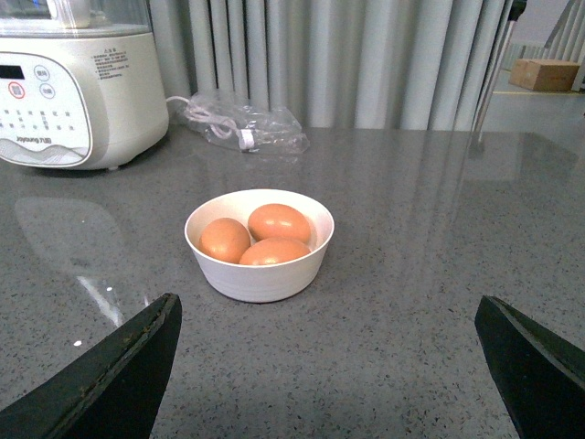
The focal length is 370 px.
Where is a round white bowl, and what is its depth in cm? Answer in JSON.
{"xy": [260, 283], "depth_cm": 25.6}
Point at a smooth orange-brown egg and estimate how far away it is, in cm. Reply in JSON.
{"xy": [271, 251], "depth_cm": 26.6}
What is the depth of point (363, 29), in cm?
63.5
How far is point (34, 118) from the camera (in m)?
0.425
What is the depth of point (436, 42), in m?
0.618
